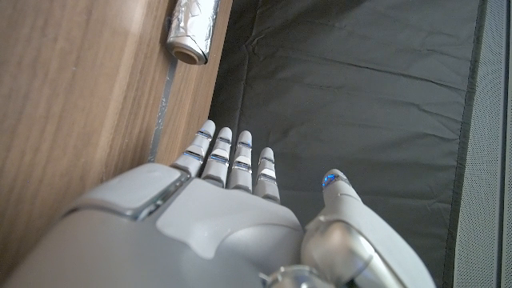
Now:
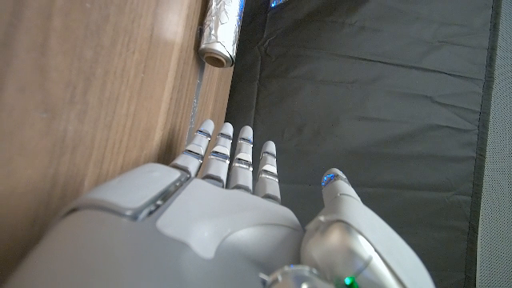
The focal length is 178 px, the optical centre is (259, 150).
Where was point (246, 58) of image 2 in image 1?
[232, 57]
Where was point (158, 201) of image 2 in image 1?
on the gripper
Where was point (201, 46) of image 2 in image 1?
[168, 39]
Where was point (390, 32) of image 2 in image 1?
[379, 38]
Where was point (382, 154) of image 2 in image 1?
[367, 161]
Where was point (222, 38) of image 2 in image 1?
[193, 32]
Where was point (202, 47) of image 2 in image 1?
[170, 41]
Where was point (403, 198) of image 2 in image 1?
[387, 206]
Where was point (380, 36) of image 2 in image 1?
[369, 41]
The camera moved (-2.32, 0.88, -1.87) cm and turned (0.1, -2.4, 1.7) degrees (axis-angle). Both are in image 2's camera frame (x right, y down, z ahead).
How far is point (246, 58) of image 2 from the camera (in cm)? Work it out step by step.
Match in image 1: (232, 57)
Lens distortion: small, but non-square pixels can throw off triangulation
Depth: about 56.2 cm
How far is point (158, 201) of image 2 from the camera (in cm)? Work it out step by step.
Match in image 1: it moves with the camera, so can't triangulate
Depth: about 6.2 cm
